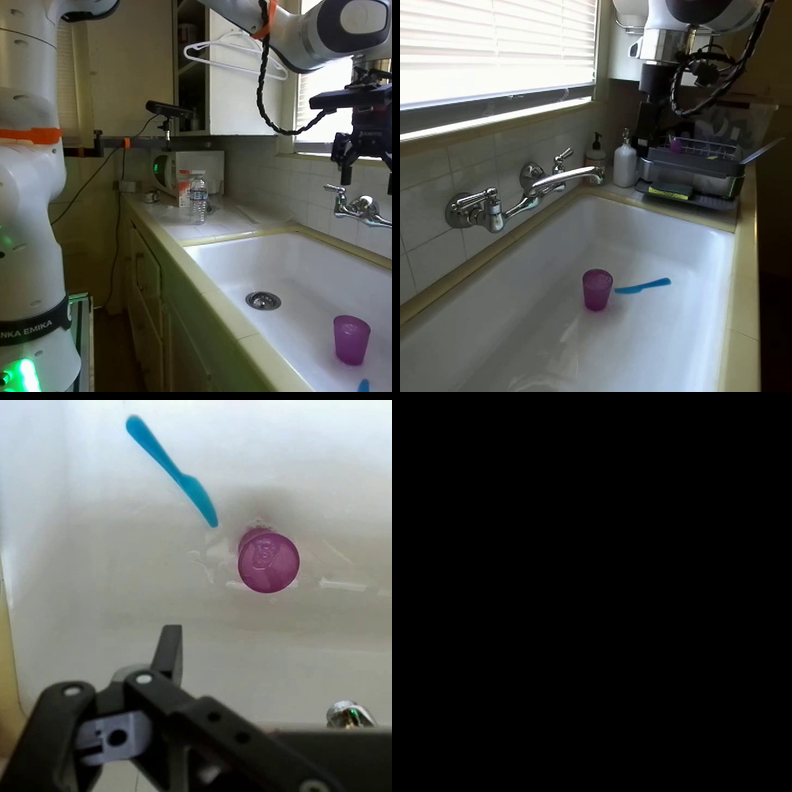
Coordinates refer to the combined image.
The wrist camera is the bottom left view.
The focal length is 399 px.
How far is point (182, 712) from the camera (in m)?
0.093
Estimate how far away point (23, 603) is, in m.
0.436
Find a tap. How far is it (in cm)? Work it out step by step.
Location: (349, 713)
Edges: (327, 714), (370, 714)
Size in pixels = 370 − 327 = 43 px
Physical size ≈ 2.5 cm
Depth = focal length × physical size / size in pixels = 399 × 2.5 / 43 = 23.2 cm
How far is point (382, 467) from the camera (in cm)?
53.7
